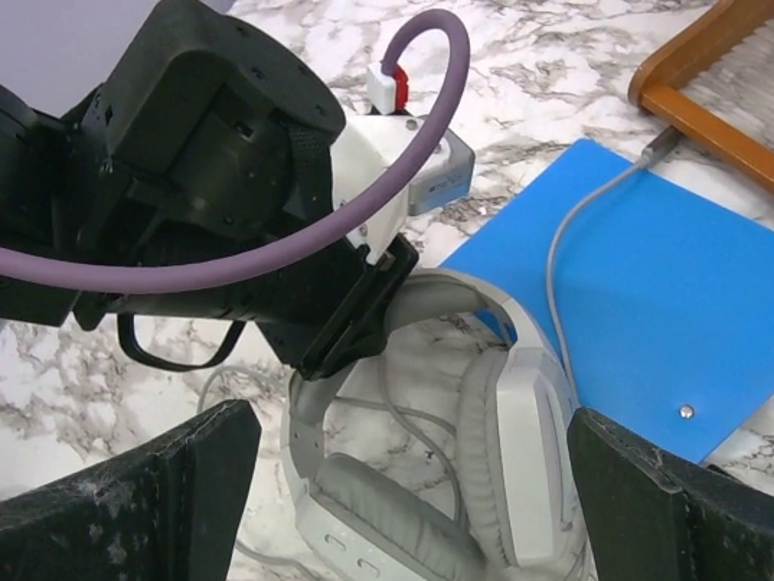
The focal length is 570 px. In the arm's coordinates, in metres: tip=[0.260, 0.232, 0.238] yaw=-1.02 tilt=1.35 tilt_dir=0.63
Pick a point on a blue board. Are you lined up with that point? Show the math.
Blue board: pixel (676, 287)
Going straight down, the gripper lands at: (517, 517)
Gap right in the image ≈ 0.100 m
Gap up in the image ≈ 0.143 m
Image right, in the arm's axes = (cos(yaw), sin(yaw)) = (cos(-1.02), sin(-1.02)) = (0.523, -0.852)
Image up, in the arm's axes = (-sin(yaw), cos(yaw)) = (0.852, 0.523)
Move = gap right × image right + gap up × image up = 0.100 × (0.523, -0.852) + 0.143 × (0.852, 0.523) = (0.174, -0.010) m
New position = tip + move = (0.260, 0.232) + (0.174, -0.010) = (0.434, 0.222) m
Length of the move = √(0.174² + (-0.010)²) = 0.174 m
Lined up (within 0.02 m)? 0.174 ≥ 0.02, so no
